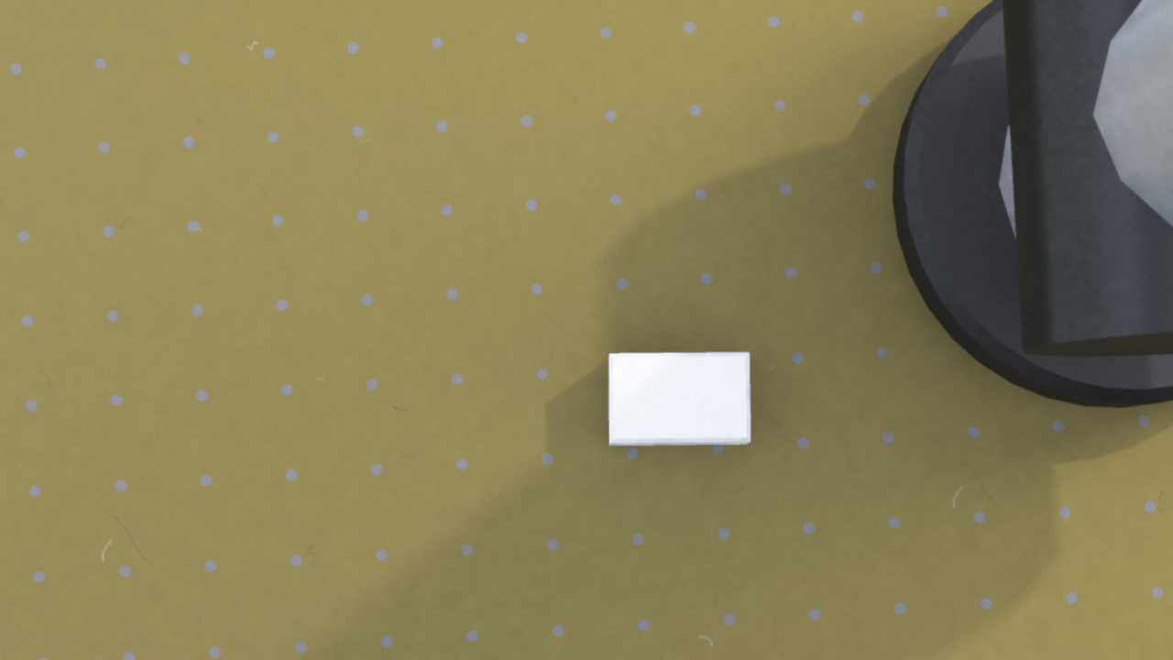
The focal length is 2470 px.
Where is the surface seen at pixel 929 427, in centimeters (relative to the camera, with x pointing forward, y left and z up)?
(75.2, -10.4, -3.0)

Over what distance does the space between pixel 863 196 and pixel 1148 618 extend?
0.154m

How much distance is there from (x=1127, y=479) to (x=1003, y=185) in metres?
0.103

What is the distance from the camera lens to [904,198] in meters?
0.728

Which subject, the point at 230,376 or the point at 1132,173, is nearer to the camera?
the point at 1132,173

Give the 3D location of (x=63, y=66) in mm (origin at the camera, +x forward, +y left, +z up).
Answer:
(760, 161, 81)

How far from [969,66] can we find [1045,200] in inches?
4.73

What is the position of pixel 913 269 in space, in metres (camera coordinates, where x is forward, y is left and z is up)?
(0.742, -0.098, 0.018)

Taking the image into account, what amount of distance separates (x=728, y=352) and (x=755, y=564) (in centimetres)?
6.8

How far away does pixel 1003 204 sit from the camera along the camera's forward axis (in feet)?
2.368

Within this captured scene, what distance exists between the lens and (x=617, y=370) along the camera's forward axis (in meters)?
0.726

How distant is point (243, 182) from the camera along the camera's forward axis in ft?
2.486

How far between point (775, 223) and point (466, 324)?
3.91 inches

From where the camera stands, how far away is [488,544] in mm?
749

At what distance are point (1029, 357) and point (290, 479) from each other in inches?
8.82

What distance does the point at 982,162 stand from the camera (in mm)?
723

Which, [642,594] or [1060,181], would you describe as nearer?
[1060,181]

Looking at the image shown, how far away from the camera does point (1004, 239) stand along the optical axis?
2.366 ft

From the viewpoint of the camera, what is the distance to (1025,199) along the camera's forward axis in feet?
2.052

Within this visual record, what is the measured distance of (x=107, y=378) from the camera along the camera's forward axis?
2.471ft
